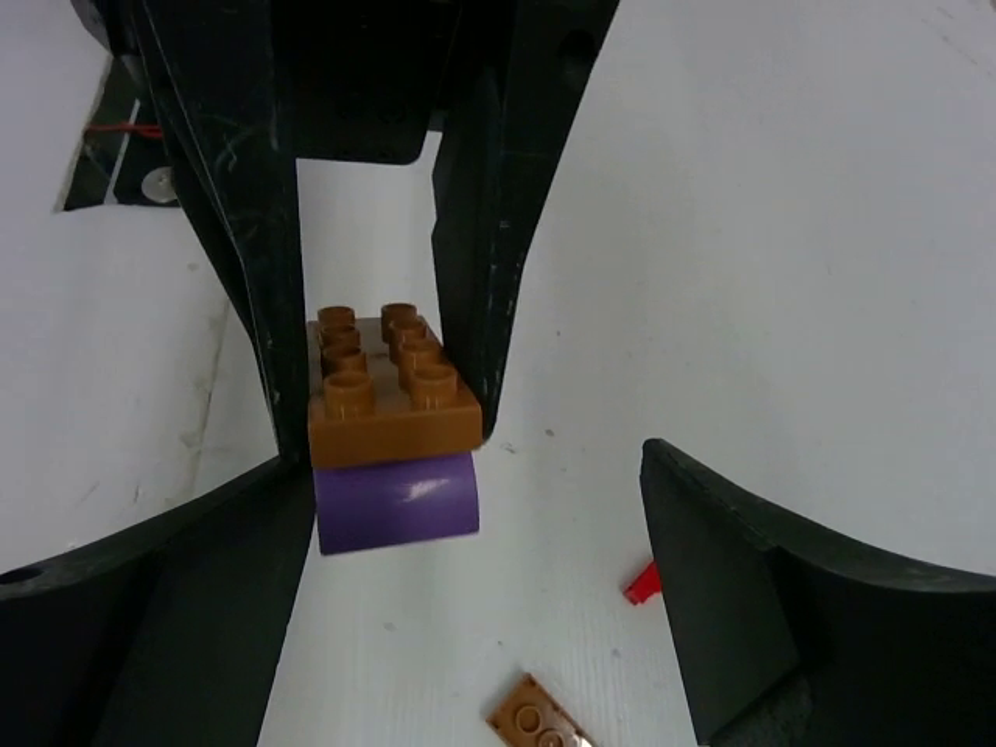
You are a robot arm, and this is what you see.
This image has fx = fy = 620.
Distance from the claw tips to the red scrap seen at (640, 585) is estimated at 0.22 m.
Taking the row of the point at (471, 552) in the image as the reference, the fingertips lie above it.
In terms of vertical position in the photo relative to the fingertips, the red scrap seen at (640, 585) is further down.
